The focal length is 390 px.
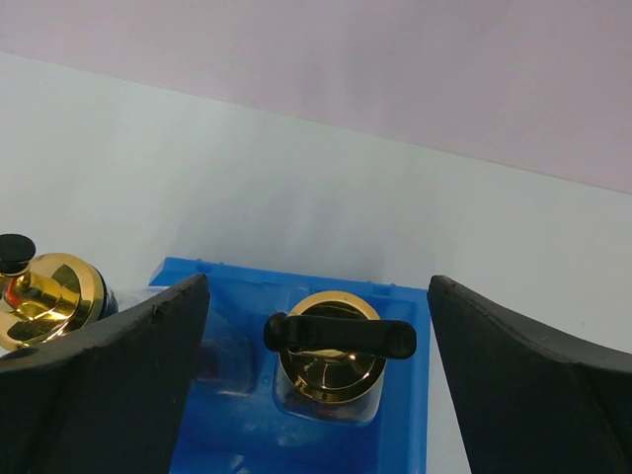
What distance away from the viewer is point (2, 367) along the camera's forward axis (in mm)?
64

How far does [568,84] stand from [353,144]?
0.221m

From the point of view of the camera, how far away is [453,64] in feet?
1.150

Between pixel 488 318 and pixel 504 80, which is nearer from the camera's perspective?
pixel 488 318

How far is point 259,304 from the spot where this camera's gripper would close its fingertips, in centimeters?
19.2

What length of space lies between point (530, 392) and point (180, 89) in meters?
0.522

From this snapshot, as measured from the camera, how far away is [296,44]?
381 mm

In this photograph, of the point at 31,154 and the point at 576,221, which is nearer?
the point at 576,221

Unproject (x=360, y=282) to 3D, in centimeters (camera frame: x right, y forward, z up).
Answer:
(3.0, 28.6, -3.2)

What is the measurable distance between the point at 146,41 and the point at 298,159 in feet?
0.714

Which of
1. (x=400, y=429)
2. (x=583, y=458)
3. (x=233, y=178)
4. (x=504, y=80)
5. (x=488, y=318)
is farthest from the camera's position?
(x=233, y=178)

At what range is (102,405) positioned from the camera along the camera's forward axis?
0.079 metres

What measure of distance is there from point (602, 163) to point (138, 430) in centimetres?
48.1

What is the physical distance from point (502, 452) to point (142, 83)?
558 millimetres

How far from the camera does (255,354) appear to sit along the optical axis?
36.5cm

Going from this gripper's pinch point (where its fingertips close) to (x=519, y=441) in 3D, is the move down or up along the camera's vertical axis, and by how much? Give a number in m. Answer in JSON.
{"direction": "down", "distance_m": 0.026}

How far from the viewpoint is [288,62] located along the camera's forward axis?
40.5 centimetres

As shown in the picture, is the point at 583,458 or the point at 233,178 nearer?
the point at 583,458

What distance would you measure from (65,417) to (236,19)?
1.295ft

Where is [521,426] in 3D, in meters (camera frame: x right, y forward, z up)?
(0.042, 0.080, -0.039)

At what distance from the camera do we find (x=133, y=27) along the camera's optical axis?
42.2 centimetres

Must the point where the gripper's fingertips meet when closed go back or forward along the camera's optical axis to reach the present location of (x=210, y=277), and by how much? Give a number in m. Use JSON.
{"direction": "forward", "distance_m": 0.144}

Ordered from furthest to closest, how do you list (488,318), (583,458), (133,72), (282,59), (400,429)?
1. (133,72)
2. (282,59)
3. (400,429)
4. (488,318)
5. (583,458)

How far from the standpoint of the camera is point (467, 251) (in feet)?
1.346

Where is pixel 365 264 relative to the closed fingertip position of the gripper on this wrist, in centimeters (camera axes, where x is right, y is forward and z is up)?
(4.9, 25.6, -0.9)

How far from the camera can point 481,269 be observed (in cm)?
40.3

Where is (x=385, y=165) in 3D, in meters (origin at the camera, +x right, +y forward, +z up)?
(0.076, 0.451, 0.087)
